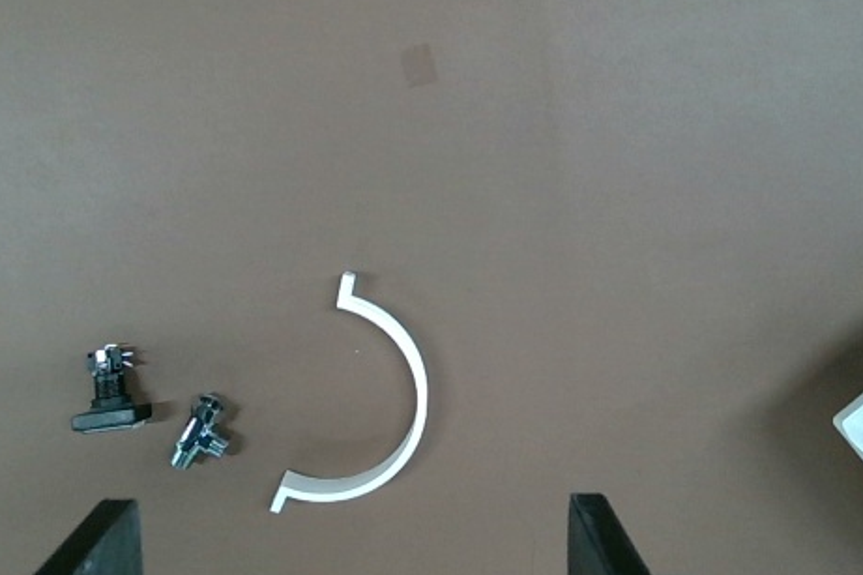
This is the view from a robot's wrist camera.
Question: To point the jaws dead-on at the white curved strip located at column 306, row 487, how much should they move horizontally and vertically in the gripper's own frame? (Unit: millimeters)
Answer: left by 68 mm, down by 169 mm

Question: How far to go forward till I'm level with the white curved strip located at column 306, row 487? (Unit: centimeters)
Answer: 39.3 cm

